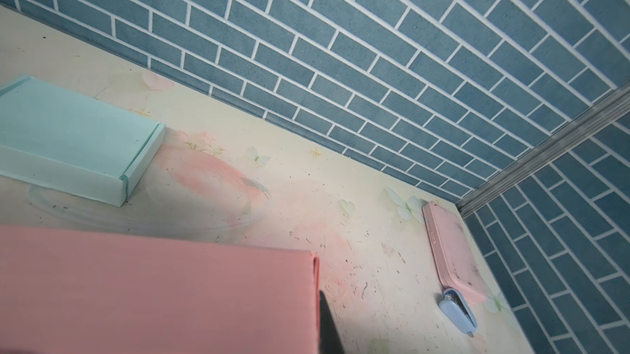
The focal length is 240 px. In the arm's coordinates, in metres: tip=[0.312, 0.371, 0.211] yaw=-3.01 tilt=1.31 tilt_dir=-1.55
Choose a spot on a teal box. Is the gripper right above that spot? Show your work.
Teal box: pixel (42, 134)
Where the gripper would land: below the image
Gap right in the image ≈ -0.232 m
Gap up in the image ≈ 0.173 m
Image right, in the arm's axes = (cos(yaw), sin(yaw)) = (cos(-3.01), sin(-3.01)) = (-0.991, -0.131)
Image up, in the arm's axes = (-sin(yaw), cos(yaw)) = (0.131, -0.991)
Move = gap right × image right + gap up × image up = -0.232 × (-0.991, -0.131) + 0.173 × (0.131, -0.991) = (0.253, -0.141) m
Goal = tip + move = (0.312, 0.371) + (0.253, -0.141) = (0.565, 0.230) m
Distance to move = √(0.253² + (-0.141)²) = 0.290 m
Lined up (within 0.02 m)? 0.290 ≥ 0.02, so no
